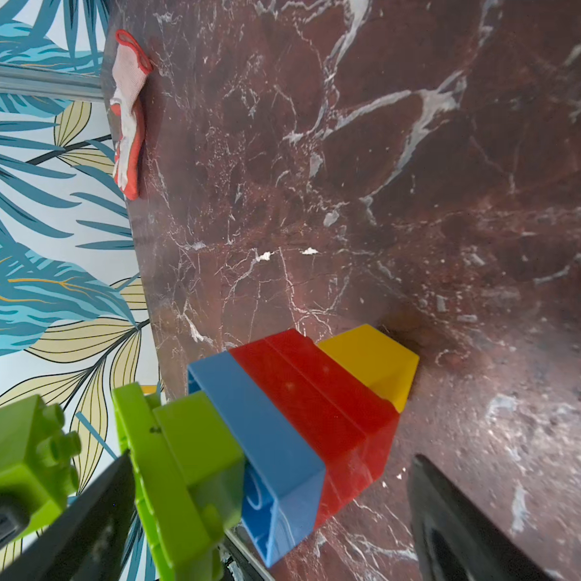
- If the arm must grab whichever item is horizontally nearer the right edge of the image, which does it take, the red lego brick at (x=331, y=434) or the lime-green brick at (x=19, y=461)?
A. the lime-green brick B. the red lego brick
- B.
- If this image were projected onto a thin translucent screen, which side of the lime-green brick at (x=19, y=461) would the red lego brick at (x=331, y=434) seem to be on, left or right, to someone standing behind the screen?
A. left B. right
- A.
